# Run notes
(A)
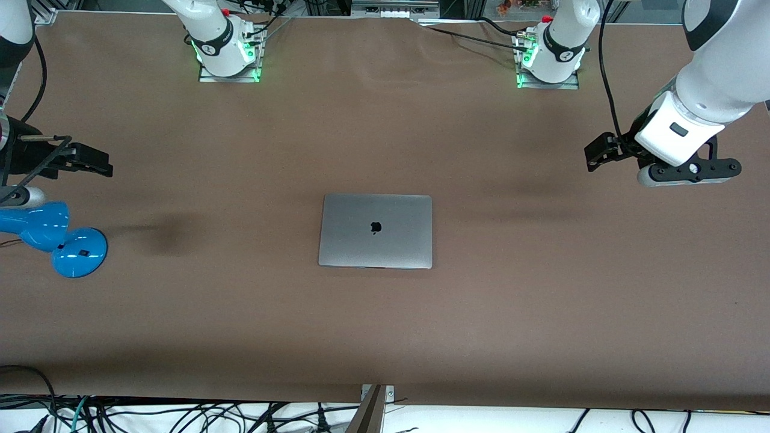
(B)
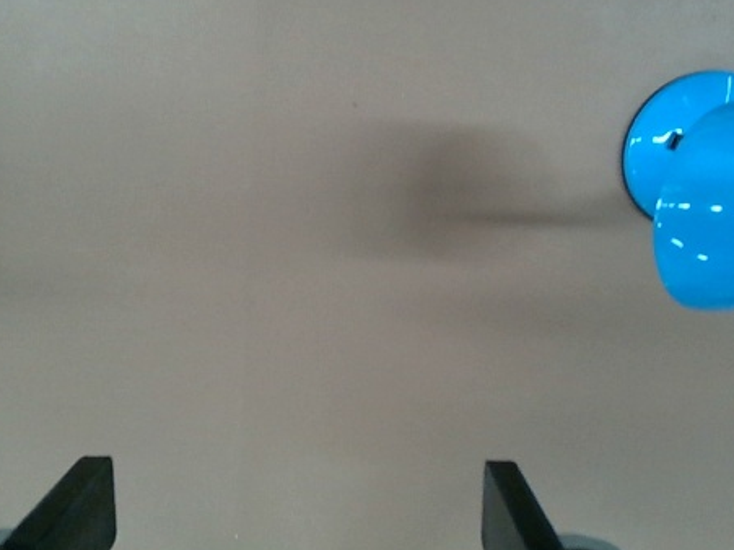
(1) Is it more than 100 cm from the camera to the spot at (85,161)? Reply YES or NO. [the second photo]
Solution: NO.
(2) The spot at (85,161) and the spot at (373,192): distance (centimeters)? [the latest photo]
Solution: 25.6
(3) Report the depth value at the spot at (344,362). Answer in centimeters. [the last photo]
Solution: 61.6
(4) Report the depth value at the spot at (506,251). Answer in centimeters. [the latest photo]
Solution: 58.8
